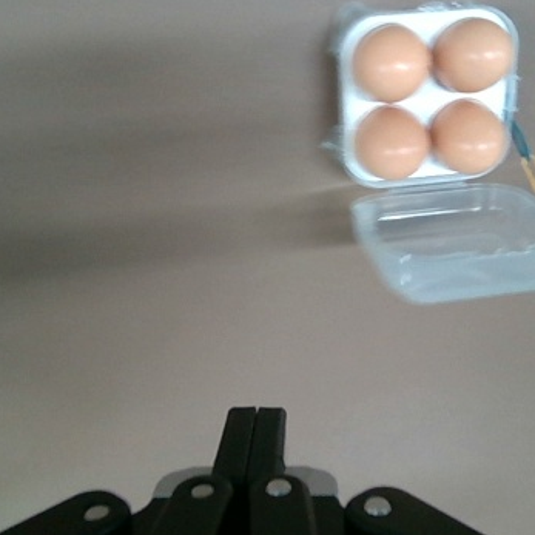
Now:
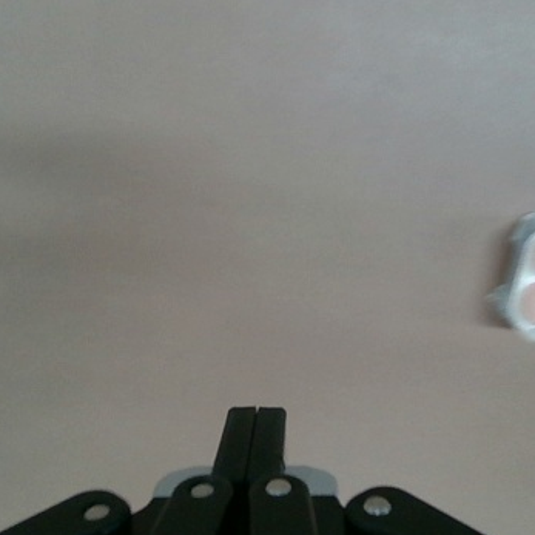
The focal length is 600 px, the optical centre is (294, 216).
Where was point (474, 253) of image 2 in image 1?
[280, 90]
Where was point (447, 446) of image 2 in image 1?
[333, 352]
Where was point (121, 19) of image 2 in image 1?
out of view
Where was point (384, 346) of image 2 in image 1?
[197, 250]
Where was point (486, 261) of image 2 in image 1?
[303, 96]
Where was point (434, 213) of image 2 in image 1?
[196, 45]
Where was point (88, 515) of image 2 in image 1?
on the gripper
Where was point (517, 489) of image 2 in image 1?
[444, 380]
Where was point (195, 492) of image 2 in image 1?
on the gripper
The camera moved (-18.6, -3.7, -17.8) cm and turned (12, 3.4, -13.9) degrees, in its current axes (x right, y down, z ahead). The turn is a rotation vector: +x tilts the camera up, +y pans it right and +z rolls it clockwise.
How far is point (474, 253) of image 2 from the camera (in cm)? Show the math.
Match in image 1: (280, 90)
Lens distortion: small
With the camera's turn undone = (280, 90) rotated by (-12, -3.4, 13.9) degrees = (260, 212)
Disparity in x = 260 − 474 = -214 px
Pixels from centre = 260 − 294 = -34 px
Depth = (focal length × move right − pixels from centre × move ahead) ÷ disparity = (600 × (-18.6) − (-34) × (-17.8)) ÷ (-214) = (-11160 − 605.2) ÷ (-214) = -11765.2 ÷ (-214) = 55.0 cm
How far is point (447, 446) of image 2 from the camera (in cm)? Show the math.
Match in image 1: (333, 352)
Lens distortion: small
With the camera's turn undone = (333, 352) rotated by (-12, -3.4, 13.9) degrees = (247, 493)
Disparity in x = 247 − 447 = -200 px
Pixels from centre = 247 − 294 = -47 px
Depth = (focal length × move right − pixels from centre × move ahead) ÷ disparity = (600 × (-18.6) − (-47) × (-17.8)) ÷ (-200) = (-11160 − 836.6) ÷ (-200) = -11996.6 ÷ (-200) = 60.0 cm
